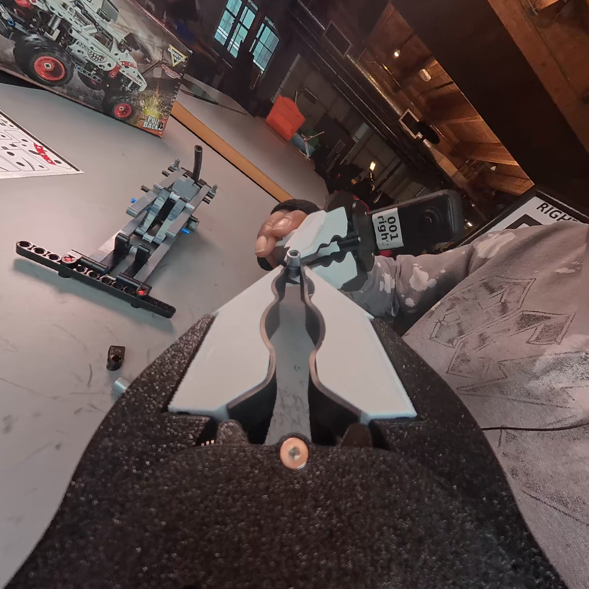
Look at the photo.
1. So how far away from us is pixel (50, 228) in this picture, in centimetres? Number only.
19.4
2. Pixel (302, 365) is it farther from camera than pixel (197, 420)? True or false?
true
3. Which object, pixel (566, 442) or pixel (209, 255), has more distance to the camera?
pixel (209, 255)
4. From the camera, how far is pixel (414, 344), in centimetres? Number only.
32.4
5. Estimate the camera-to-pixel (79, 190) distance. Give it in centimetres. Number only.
24.1
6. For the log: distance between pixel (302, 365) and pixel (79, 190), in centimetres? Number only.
28.6
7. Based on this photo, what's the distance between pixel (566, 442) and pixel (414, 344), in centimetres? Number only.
15.9
